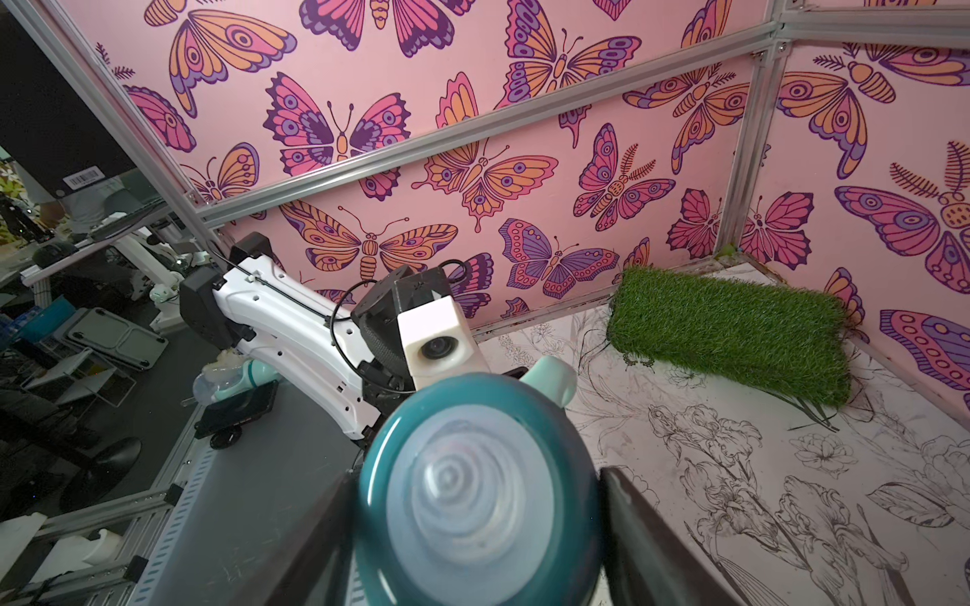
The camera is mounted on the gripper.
(1) How far is the teal domed cap at pixel 476,522 from where the fingertips are? Answer in centimetres.
Solution: 2.4 centimetres in a straight line.
